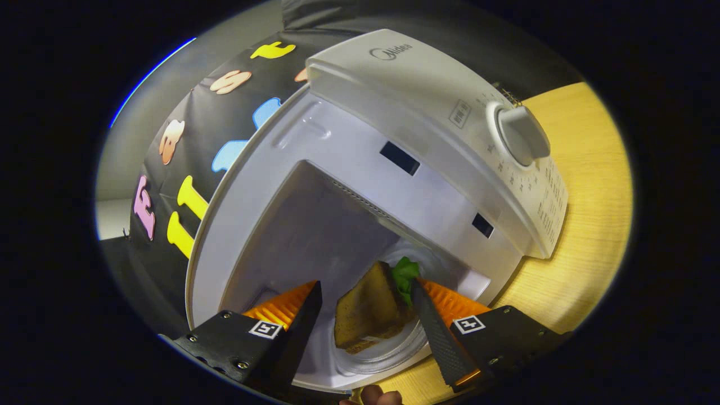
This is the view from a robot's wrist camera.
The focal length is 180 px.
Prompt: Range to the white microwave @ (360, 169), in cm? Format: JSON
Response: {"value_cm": 9.3}

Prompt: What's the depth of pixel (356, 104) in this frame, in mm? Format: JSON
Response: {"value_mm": 82}

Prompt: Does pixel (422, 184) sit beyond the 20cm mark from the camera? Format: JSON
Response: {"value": false}

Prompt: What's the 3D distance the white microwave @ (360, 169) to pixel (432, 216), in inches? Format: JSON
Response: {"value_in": 2.0}

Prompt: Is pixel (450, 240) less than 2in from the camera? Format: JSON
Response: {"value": false}

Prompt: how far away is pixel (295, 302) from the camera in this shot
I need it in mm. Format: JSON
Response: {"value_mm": 98}

